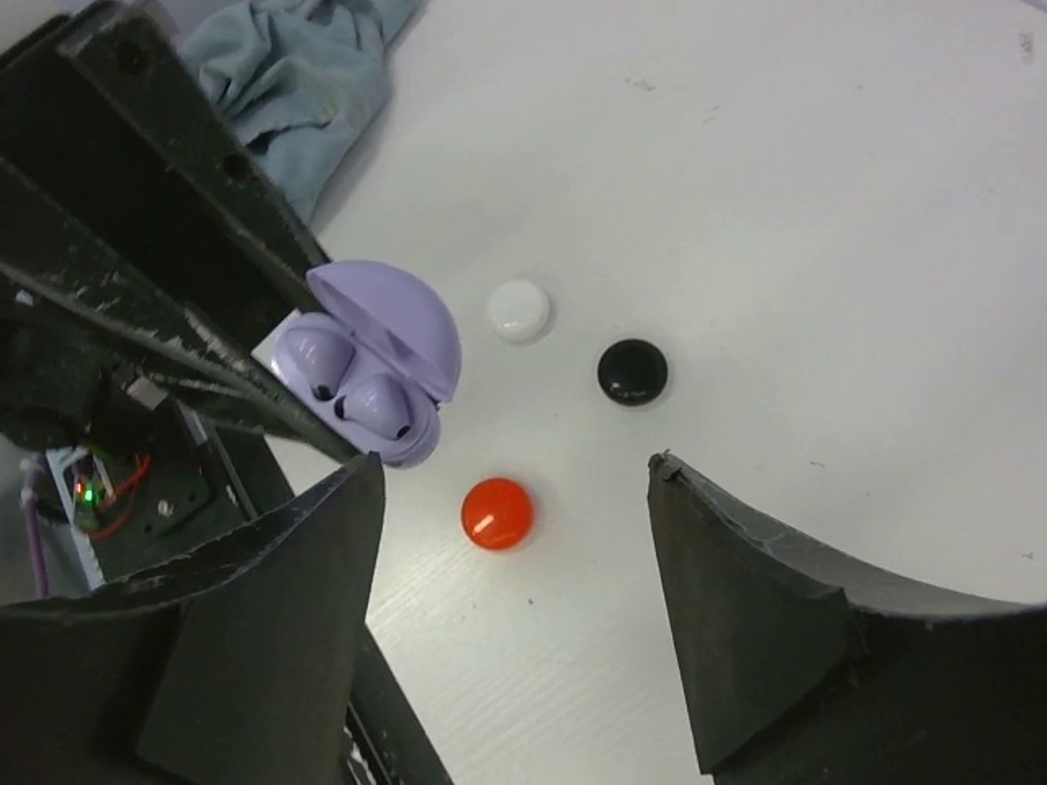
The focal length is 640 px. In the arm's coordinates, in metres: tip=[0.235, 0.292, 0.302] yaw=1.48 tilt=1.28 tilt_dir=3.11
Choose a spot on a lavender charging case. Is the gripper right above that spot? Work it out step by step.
Lavender charging case: pixel (398, 331)
Where the gripper would land: (597, 588)
Error right in the picture ≈ -0.023 m
Error up in the picture ≈ 0.027 m
Picture right, in the arm's axes = (cos(yaw), sin(yaw)) = (cos(1.48), sin(1.48)) = (0.091, 0.996)
Picture up, in the arm's axes = (-sin(yaw), cos(yaw)) = (-0.996, 0.091)
Move = error right * picture right + error up * picture up = -0.023 * (0.091, 0.996) + 0.027 * (-0.996, 0.091) = (-0.029, -0.020) m
Target = tip + move = (0.235, 0.292) + (-0.029, -0.020) = (0.206, 0.272) m
Distance to move = sqrt((-0.029)^2 + (-0.020)^2) = 0.035 m
Lined up (within 0.02 m)? 0.035 >= 0.02, so no
